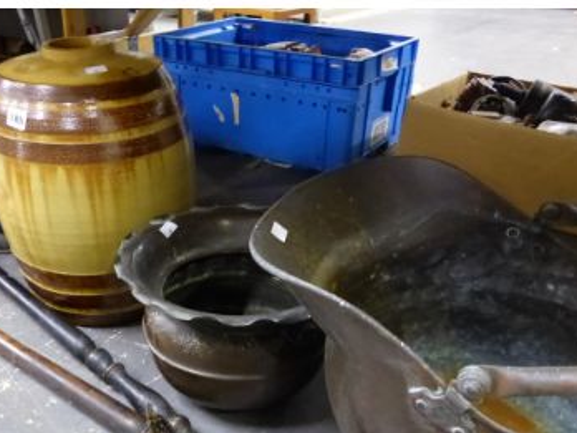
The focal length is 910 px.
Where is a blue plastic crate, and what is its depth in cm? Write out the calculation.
Pixel: (290, 88)
Endpoints: (171, 75), (403, 102)
Size in pixels = √((403 - 171)² + (102 - 75)²) = 234 px
True size ≈ 39.1 cm
Distance = focal length × true size / size in pixels = 910 × 39.1 / 234 = 152.1 cm
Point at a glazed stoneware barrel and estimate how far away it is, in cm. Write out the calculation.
Pixel: (82, 166)
Endpoints: (78, 322), (85, 37)
Size in pixels = √((85 - 78)² + (322 - 37)²) = 285 px
True size ≈ 33.0 cm
Distance = focal length × true size / size in pixels = 910 × 33.0 / 285 = 105.4 cm
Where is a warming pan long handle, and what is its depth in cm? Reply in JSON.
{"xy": [131, 427], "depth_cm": 97.6}
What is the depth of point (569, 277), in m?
0.938
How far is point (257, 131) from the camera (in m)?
1.594
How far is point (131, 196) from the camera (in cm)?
106.1
